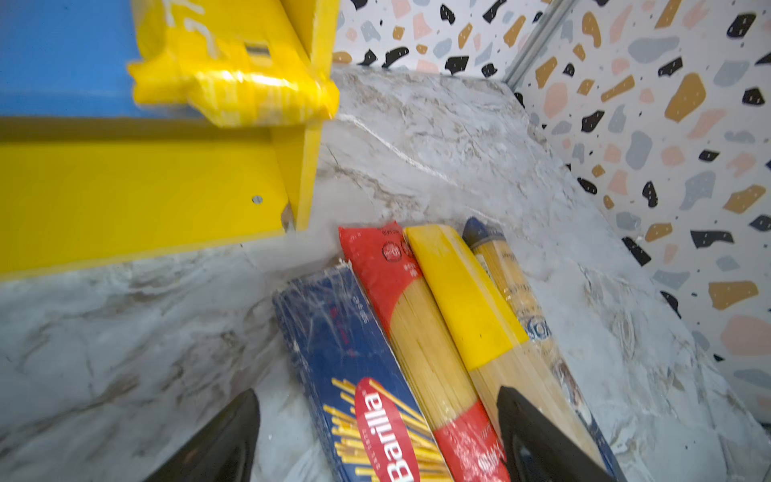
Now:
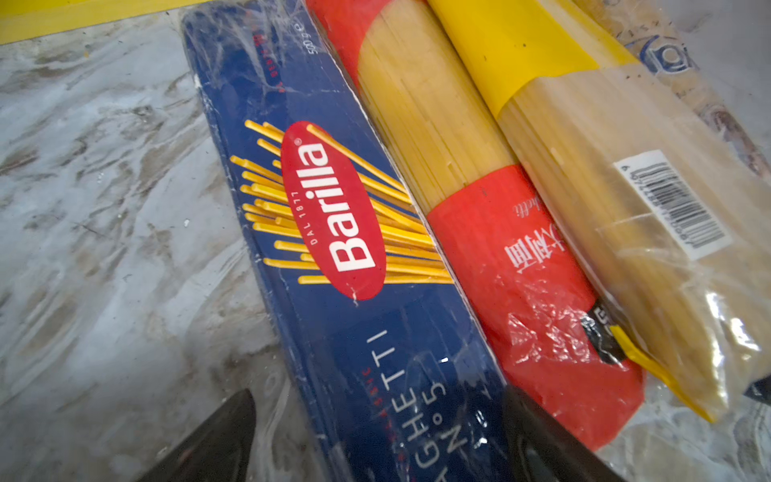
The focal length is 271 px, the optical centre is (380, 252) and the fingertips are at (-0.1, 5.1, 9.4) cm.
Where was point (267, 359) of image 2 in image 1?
out of view
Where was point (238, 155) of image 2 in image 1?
[328, 404]
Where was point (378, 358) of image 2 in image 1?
out of view
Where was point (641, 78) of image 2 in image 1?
[529, 352]
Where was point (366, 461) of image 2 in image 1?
out of view
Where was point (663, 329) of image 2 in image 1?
out of view
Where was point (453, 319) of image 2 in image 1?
out of view
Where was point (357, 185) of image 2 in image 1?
[399, 421]
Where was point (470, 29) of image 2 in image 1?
[454, 316]
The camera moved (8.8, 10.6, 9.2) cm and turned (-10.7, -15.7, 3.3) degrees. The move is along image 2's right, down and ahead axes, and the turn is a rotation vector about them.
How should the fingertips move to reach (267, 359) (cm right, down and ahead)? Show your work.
Same point in image 1: out of view, so can't triangulate
Estimated depth ≈ 12.6 cm
Right of the camera ≈ -5.2 cm
Down from the camera ≈ 4.6 cm
From the fingertips = (right, down, depth) − fingertips = (-5.2, 4.6, 12.6) − (-0.1, 5.1, 9.4) = (-5.1, -0.5, 3.2) cm
Is that point where the fingertips would close? no
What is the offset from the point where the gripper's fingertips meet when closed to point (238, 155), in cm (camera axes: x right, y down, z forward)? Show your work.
Same point in image 1: (328, 404)
Lens distortion: small, but non-square pixels can throw off triangulation
Estimated depth ≈ 12.1 cm
Right of the camera ≈ -6.3 cm
Down from the camera ≈ -4.1 cm
From the fingertips = (right, down, depth) − fingertips = (-6.3, -4.1, 12.1) − (-0.1, 5.1, 9.4) = (-6.2, -9.2, 2.7) cm
Is that point where the fingertips would close? no
